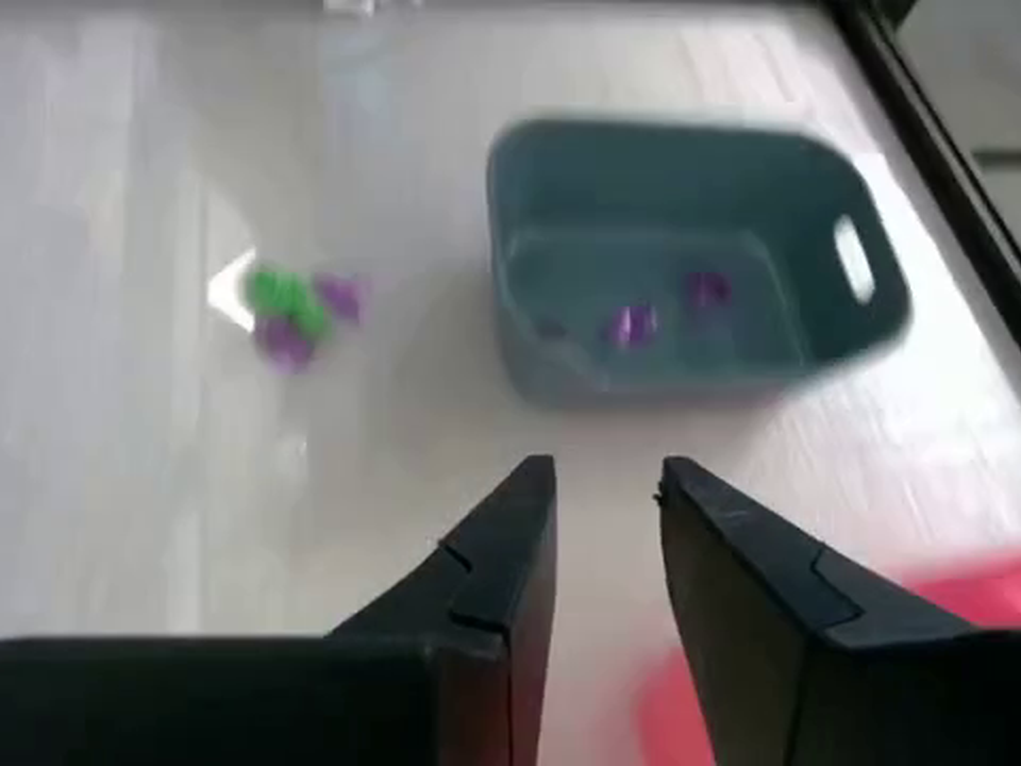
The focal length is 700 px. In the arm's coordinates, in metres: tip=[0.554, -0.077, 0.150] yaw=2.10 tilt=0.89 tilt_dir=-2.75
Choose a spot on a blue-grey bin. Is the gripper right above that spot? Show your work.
Blue-grey bin: at (634, 205)
Spot straight below the gripper: (518, 643)
Gap right in the picture ≈ 0.043 m
Gap up in the picture ≈ 0.176 m
Picture right, in the arm's axes = (cos(yaw), sin(yaw)) = (cos(2.10), sin(2.10)) = (-0.505, 0.863)
Picture up, in the arm's axes = (-sin(yaw), cos(yaw)) = (-0.863, -0.505)
Move = gap right × picture right + gap up × picture up = 0.043 × (-0.505, 0.863) + 0.176 × (-0.863, -0.505) = (-0.174, -0.052) m
New position = tip + move = (0.554, -0.077) + (-0.174, -0.052) = (0.380, -0.129) m
Distance to move = √((-0.174)² + (-0.052)²) = 0.182 m
Lined up (within 0.02 m)? 0.182 ≥ 0.02, so no
